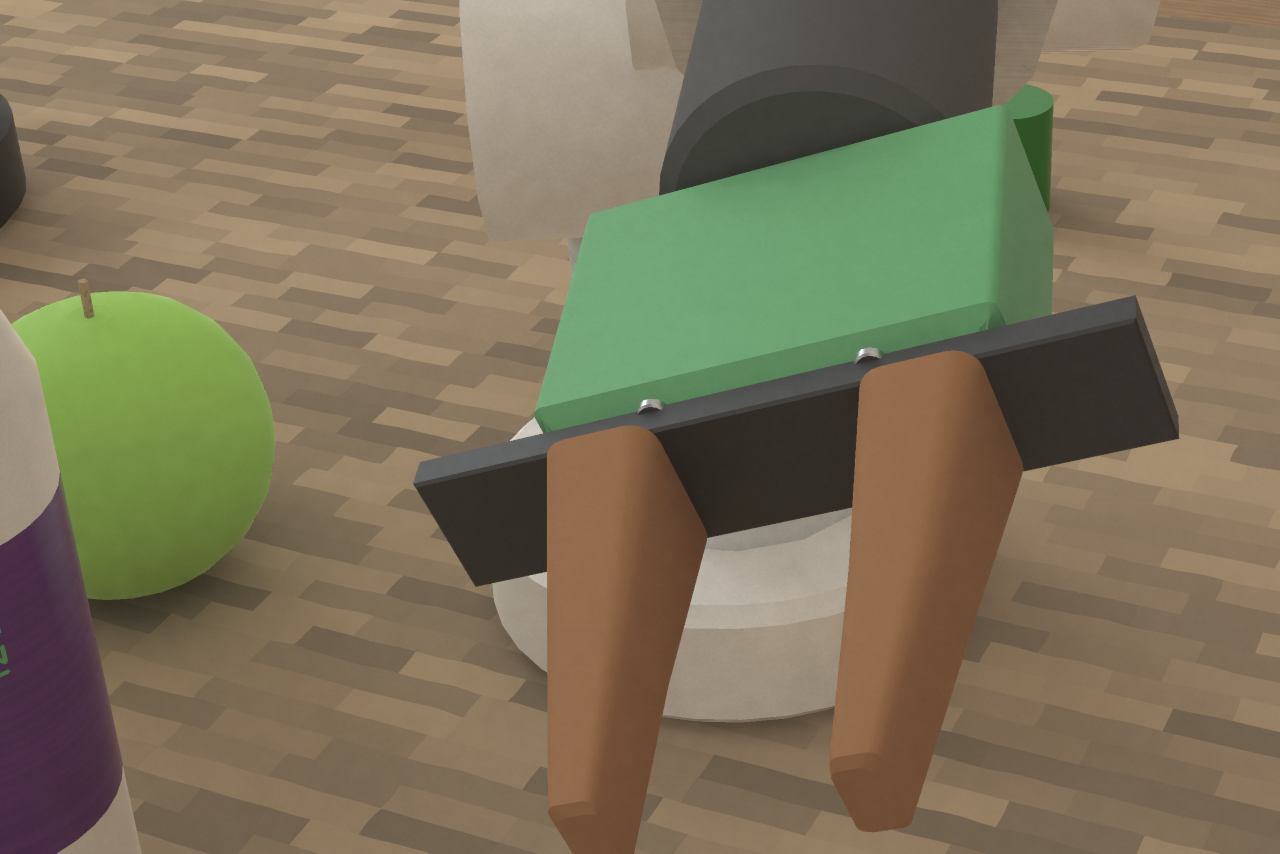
**Question:** depth of the point at x=734, y=585
I need it in centimetres. No need to be exact.
**Answer:** 58

**Question:** In this picture, how far from the camera is the point at x=774, y=105, in centimetres? No need to be exact.
**Answer:** 39

**Question:** Could you figure out which of the point at x=63, y=606 and the point at x=1185, y=730 is farther away?
**Answer:** point at x=1185, y=730

**Question:** For this image, is the point at x=842, y=613 less than 100cm away from the camera? True or false?
**Answer:** true

**Question:** Looking at this photo, what's the depth of the point at x=506, y=621, in centimetres? No need to be exact.
**Answer:** 62

**Question:** Depth estimate for the point at x=1069, y=458, please. I need it in centimetres. No need to be exact.
**Answer:** 34

